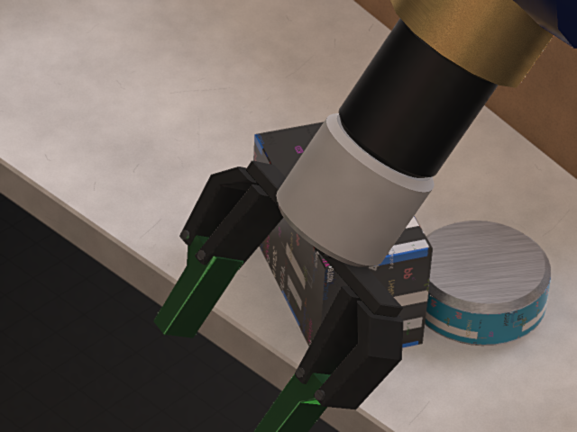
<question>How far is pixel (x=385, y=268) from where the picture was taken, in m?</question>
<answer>1.45</answer>
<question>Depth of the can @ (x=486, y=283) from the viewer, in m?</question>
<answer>1.50</answer>
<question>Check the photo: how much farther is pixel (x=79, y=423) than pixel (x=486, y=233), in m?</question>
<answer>1.07</answer>
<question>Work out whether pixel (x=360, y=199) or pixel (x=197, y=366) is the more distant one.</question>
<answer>pixel (x=197, y=366)</answer>
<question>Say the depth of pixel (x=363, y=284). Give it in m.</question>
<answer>1.07</answer>
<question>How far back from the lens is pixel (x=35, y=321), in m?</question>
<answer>2.72</answer>
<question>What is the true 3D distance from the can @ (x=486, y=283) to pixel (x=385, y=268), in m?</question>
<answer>0.08</answer>
